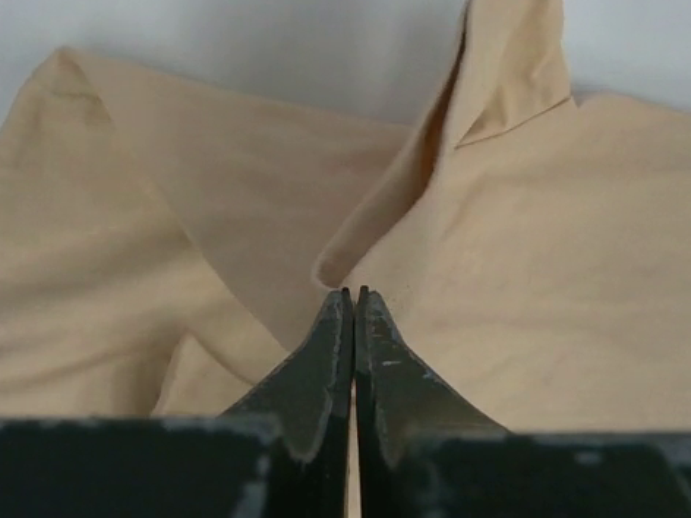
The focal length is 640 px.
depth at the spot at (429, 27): 28.6 cm
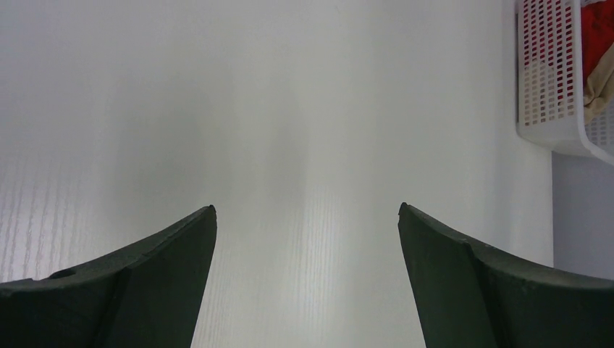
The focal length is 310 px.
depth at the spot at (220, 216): 26.7 cm
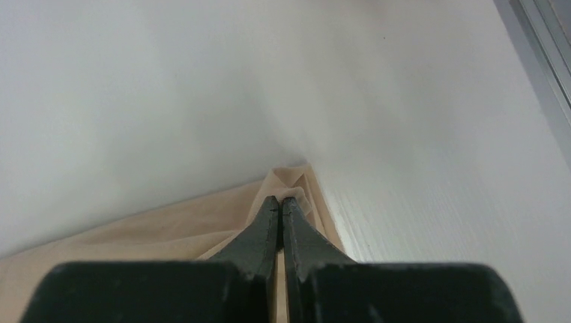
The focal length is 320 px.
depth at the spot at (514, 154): 24.1 cm
